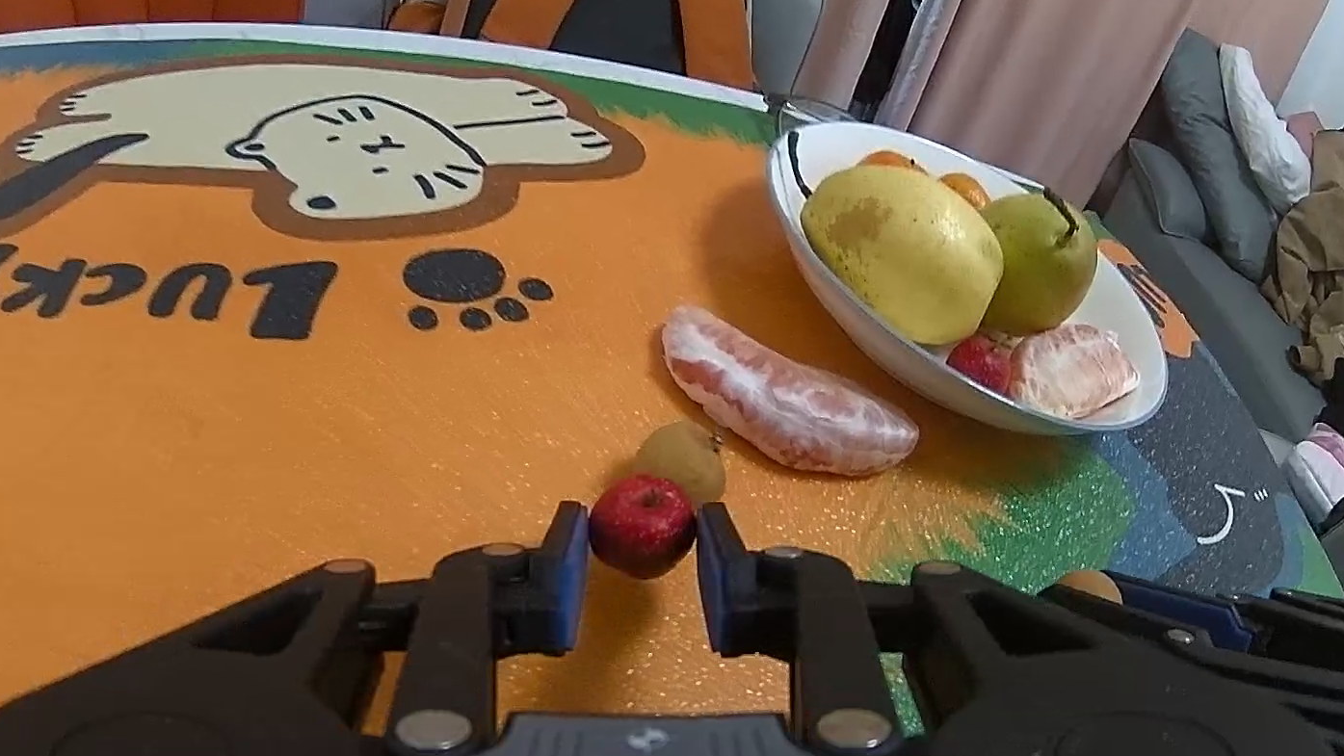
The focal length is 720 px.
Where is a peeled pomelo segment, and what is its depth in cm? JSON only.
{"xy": [814, 422], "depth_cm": 21.2}
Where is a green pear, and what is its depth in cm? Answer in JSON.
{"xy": [1044, 239], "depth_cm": 24.4}
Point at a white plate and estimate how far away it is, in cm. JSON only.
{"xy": [808, 152], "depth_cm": 31.7}
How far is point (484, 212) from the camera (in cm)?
28.5
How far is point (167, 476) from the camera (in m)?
0.17
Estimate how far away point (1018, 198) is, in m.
0.26
